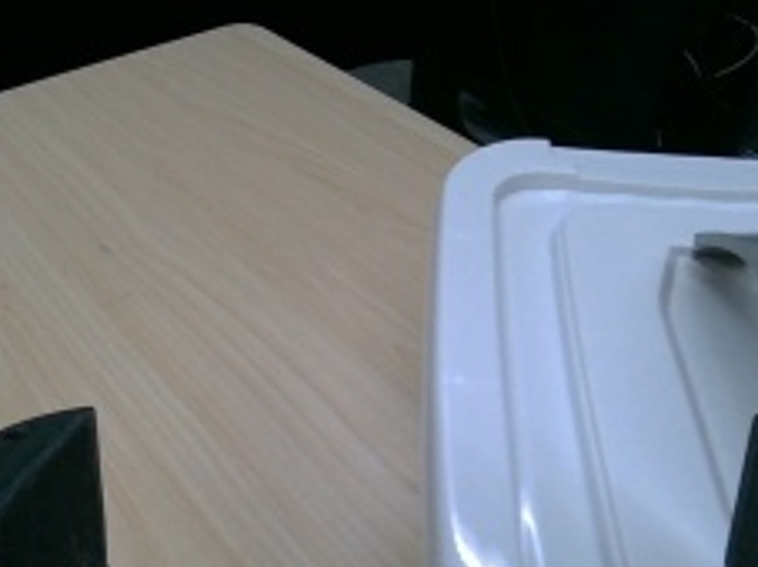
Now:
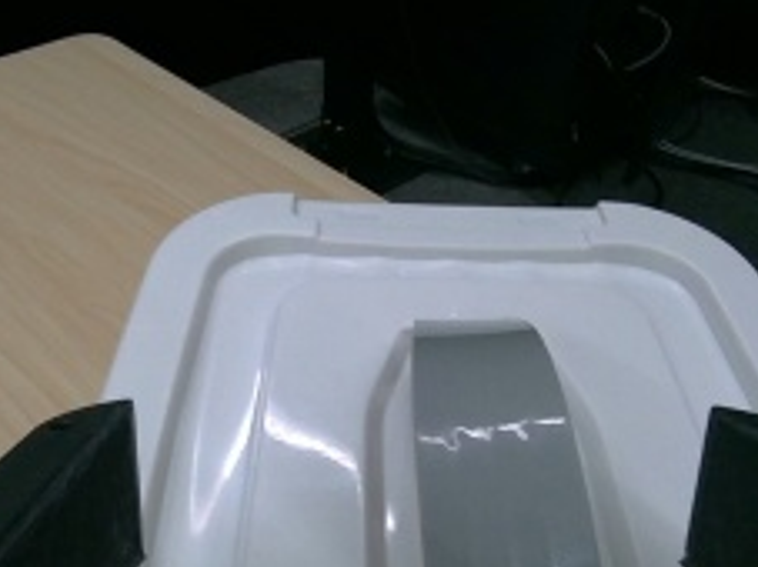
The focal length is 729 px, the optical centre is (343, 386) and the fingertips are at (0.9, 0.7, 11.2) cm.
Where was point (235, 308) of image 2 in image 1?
[517, 230]
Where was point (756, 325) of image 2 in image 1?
out of view
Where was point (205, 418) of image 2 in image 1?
[520, 317]
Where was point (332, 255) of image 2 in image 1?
[587, 191]
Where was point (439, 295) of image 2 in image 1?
[692, 224]
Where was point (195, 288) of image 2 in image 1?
[489, 209]
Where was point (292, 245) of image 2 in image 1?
[556, 180]
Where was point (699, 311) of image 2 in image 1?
out of view
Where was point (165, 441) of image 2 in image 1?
[500, 332]
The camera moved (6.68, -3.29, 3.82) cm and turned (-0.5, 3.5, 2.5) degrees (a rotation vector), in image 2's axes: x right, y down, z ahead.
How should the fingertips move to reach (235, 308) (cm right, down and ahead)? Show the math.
In image 1: (517, 230)
Lens distortion: small
Corrected for the turn = (517, 230) rotated by (0.5, -3.5, -2.5) degrees = (464, 219)
Parallax in x = 464 − 235 = 229 px
Pixels from centre = 464 − 343 = 121 px
Depth = (focal length × move right − pixels from centre × move ahead) / parallax = (729 × 6.68 − 121 × 3.82) / 229 = (4869.72 − 462.22) / 229 = 4407.5 / 229 = 19.2 cm
Right of the camera = (x − centre x) × depth / focal length = (235 − 343) × 19.2 / 729 = -2.8 cm
Down from the camera = (y − centre y) × depth / focal length = (308 − 386) × 19.2 / 729 = -2.1 cm
Offset = (right, down, depth) − fingertips = (-2.8, -2.1, 19.2) − (0.9, 0.7, 11.2) = (-3.7, -2.8, 8.0) cm
Is that point where the fingertips would close? no
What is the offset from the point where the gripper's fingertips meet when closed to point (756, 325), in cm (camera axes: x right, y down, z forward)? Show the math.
In image 1: out of view, so can't triangulate
Depth ≈ 18.5 cm
Right of the camera = (x − centre x) × depth / focal length = (756 − 343) × 18.5 / 729 = 10.5 cm
Down from the camera = (y − centre y) × depth / focal length = (325 − 386) × 18.5 / 729 = -1.5 cm
Offset = (right, down, depth) − fingertips = (10.5, -1.5, 18.5) − (0.9, 0.7, 11.2) = (9.6, -2.2, 7.3) cm
Is that point where the fingertips would close? no
